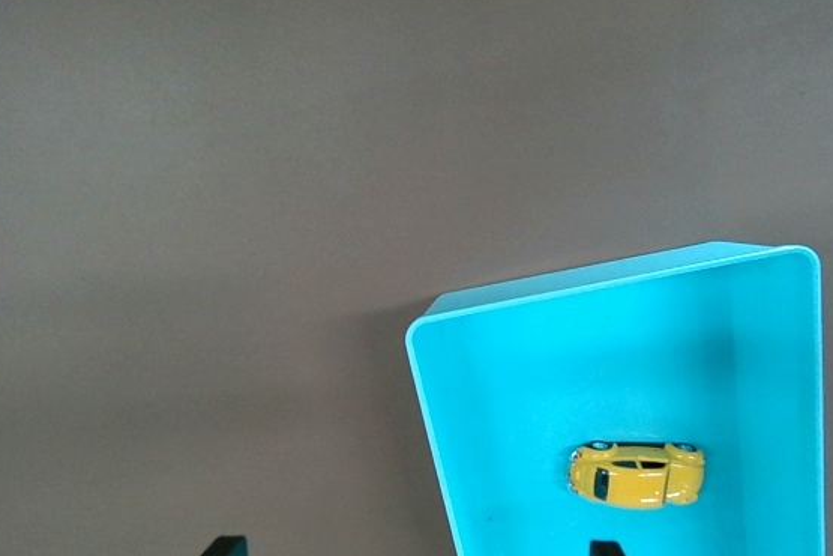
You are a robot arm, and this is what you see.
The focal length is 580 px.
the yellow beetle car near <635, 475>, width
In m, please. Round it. 0.05 m
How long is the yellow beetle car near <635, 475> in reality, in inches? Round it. 4 in
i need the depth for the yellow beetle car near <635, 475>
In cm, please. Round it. 44 cm
